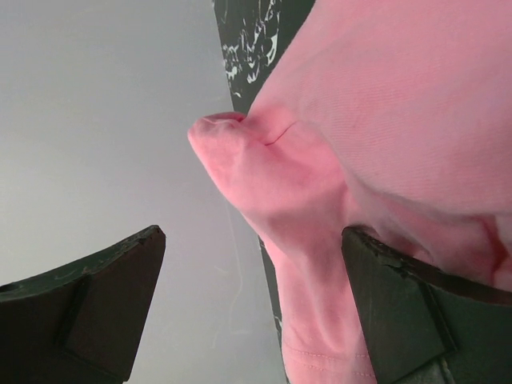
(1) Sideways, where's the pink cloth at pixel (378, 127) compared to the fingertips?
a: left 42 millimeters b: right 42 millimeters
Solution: b
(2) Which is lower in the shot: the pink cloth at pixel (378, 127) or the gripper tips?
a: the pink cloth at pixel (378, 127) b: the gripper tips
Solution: b
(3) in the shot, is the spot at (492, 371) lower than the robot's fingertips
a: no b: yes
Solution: b
